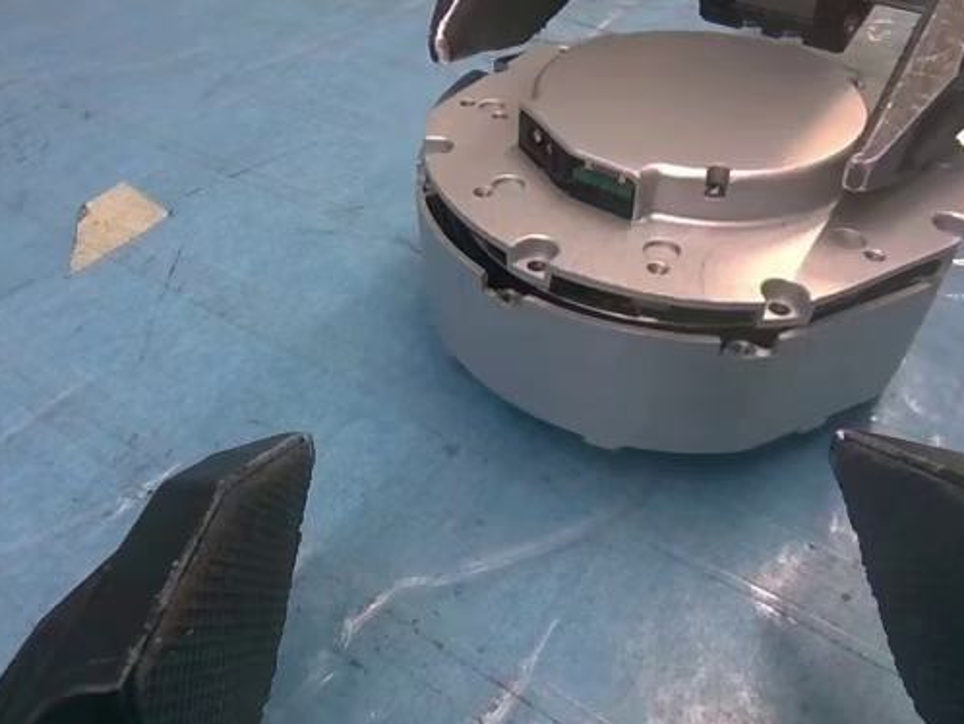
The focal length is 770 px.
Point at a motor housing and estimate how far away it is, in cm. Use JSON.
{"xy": [682, 339], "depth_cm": 10.4}
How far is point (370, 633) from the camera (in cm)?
11.4
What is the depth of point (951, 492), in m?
0.077
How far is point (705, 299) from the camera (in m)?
0.103
